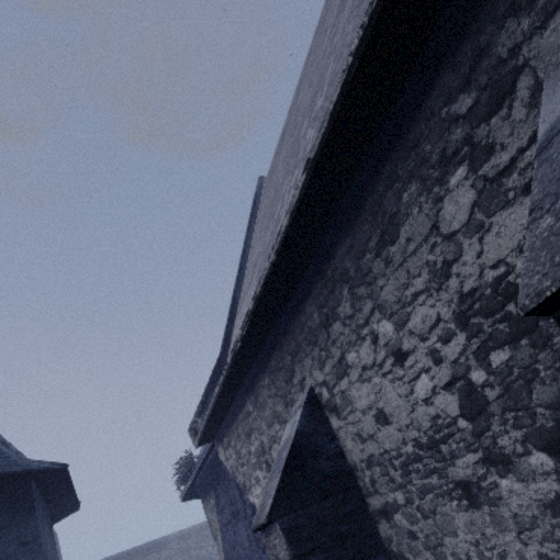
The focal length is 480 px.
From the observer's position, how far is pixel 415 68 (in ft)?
11.4

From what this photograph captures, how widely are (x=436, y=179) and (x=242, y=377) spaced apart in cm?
460

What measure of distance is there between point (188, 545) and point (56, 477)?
30.4m

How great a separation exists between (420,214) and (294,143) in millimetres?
5566

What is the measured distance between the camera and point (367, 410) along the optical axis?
4.53 metres

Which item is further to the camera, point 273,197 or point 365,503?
point 273,197

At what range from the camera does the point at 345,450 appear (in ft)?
16.3

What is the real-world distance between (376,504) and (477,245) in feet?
9.27

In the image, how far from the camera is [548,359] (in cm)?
286

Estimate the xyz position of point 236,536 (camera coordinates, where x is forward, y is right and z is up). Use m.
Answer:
(11.41, -1.09, -6.44)

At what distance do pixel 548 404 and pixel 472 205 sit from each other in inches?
50.7

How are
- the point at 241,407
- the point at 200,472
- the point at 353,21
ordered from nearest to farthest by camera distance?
the point at 353,21
the point at 241,407
the point at 200,472

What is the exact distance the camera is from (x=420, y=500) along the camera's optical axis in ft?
13.2

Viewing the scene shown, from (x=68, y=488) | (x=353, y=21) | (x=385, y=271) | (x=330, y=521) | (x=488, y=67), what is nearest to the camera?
(x=488, y=67)

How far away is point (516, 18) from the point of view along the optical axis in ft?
9.21

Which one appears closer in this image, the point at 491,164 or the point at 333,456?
the point at 491,164

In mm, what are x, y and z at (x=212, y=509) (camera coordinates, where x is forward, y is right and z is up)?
(13093, -1938, -6590)

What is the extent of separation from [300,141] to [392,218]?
14.6ft

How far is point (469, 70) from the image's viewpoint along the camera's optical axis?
3.10m

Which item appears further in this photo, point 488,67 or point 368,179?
point 368,179

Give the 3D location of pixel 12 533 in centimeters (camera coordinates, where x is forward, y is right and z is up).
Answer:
(751, -454, -431)

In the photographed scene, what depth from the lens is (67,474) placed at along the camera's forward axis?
340 inches

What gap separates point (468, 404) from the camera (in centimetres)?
342
